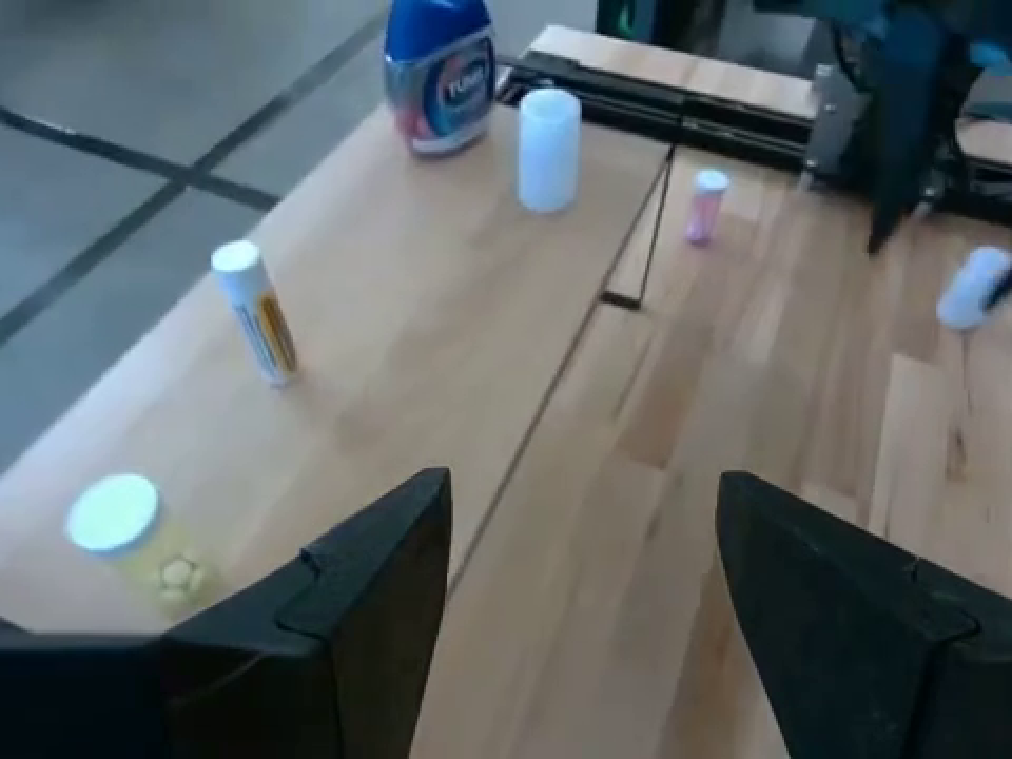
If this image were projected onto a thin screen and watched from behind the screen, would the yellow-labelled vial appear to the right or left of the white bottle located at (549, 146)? right
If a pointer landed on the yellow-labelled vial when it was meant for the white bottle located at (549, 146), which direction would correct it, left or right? right
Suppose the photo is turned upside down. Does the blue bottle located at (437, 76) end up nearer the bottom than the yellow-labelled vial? yes
